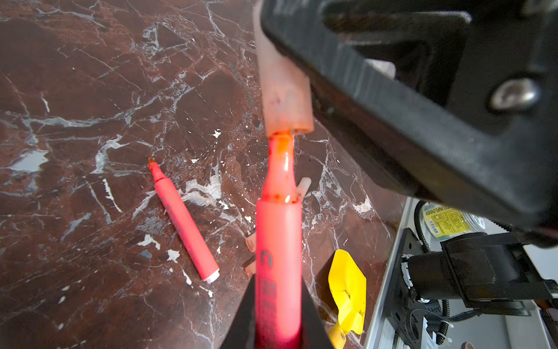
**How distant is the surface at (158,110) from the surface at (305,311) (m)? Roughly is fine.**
roughly 0.24 metres

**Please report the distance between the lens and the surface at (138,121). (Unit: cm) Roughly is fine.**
roughly 21 centimetres

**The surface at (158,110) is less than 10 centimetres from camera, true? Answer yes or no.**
no

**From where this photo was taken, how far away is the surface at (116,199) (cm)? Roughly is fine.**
roughly 17 centimetres

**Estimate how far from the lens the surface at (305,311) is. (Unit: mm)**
roughly 73 millimetres

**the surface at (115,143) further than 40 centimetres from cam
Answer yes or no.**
no

